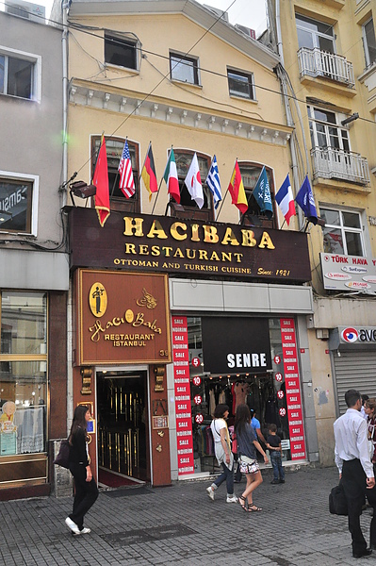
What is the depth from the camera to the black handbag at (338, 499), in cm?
583.3
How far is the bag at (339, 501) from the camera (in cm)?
583.3
